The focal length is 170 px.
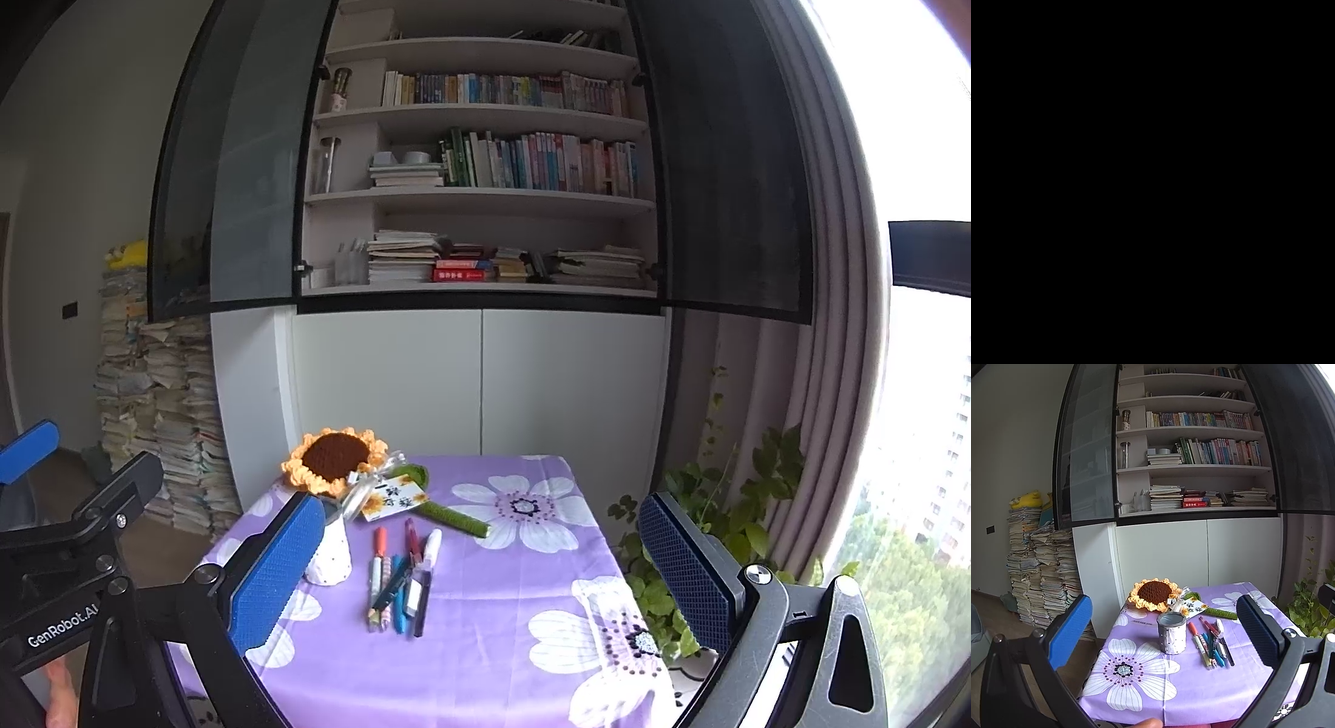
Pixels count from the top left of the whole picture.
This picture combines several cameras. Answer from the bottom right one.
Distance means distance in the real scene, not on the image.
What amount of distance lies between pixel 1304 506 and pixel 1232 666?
0.88 m

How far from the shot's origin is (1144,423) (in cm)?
92.7

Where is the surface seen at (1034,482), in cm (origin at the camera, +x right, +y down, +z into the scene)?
(-113.2, -59.1, 126.7)

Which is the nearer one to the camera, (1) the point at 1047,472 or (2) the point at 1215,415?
(2) the point at 1215,415

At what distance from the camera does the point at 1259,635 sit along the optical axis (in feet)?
0.23

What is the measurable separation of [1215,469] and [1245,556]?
0.57 metres

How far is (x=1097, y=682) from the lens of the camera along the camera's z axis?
283mm

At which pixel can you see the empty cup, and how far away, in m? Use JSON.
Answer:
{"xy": [1172, 633], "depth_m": 0.363}

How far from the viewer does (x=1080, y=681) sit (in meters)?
0.71

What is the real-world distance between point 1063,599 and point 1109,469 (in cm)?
95.5

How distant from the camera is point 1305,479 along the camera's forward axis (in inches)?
23.20

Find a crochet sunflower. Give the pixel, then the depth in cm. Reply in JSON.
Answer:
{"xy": [1153, 593], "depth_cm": 61.6}

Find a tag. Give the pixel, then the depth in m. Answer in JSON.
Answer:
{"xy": [1194, 607], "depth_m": 0.548}

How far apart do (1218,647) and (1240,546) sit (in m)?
0.71

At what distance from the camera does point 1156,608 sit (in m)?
0.58

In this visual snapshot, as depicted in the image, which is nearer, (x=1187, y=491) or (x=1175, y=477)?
(x=1187, y=491)

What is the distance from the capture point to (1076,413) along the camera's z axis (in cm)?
49.6

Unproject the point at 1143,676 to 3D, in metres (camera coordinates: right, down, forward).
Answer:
(-0.029, 0.297, 0.309)

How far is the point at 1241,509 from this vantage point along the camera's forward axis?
90.1cm

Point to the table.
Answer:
[1193, 694]

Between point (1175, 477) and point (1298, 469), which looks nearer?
point (1298, 469)
